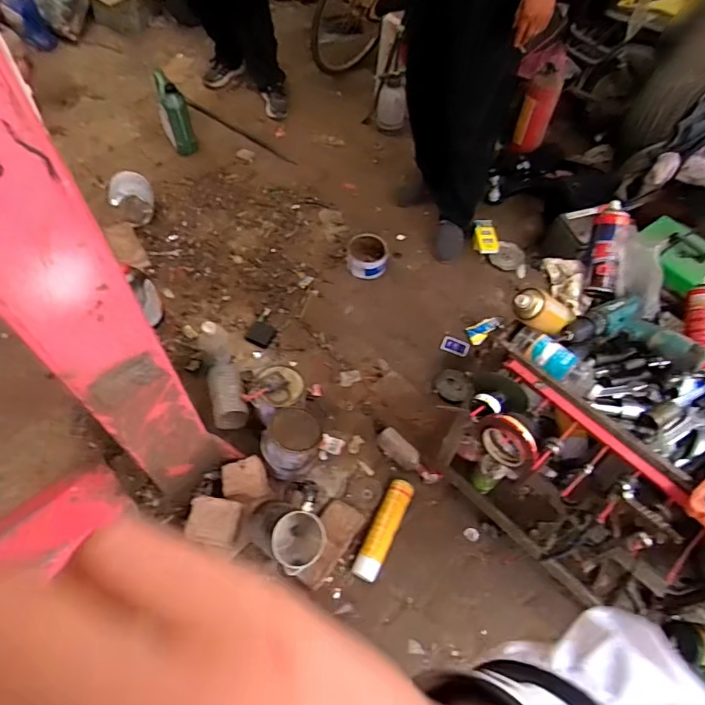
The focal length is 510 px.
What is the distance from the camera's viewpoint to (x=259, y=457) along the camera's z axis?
1498 millimetres

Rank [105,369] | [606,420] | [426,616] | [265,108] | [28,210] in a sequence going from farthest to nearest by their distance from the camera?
[265,108], [426,616], [105,369], [606,420], [28,210]

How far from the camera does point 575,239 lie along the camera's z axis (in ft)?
5.626

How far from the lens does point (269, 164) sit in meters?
2.266

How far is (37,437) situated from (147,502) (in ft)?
1.485

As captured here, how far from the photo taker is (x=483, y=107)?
1.647 meters

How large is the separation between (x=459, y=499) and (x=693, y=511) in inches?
31.85

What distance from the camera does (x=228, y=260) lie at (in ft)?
6.531

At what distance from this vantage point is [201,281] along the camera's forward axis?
1.933 meters

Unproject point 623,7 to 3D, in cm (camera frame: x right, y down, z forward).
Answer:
(100.2, -127.3, 189.0)

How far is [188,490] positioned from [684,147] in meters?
1.916

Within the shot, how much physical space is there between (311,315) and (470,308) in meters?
0.584

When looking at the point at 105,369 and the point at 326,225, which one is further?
the point at 326,225

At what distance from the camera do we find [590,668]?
197 mm

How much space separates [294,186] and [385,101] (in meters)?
0.585

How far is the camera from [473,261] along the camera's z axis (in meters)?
1.952

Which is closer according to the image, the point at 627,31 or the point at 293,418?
the point at 293,418

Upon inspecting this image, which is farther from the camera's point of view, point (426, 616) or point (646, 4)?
point (646, 4)

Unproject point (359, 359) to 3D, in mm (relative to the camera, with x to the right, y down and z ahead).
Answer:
(25, 23, 1774)

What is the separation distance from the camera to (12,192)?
634 mm

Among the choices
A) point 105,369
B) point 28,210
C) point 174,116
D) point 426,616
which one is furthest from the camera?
point 174,116

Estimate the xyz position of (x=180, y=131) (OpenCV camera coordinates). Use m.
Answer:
(-0.730, -0.940, 2.175)

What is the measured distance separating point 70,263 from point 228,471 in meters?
0.849
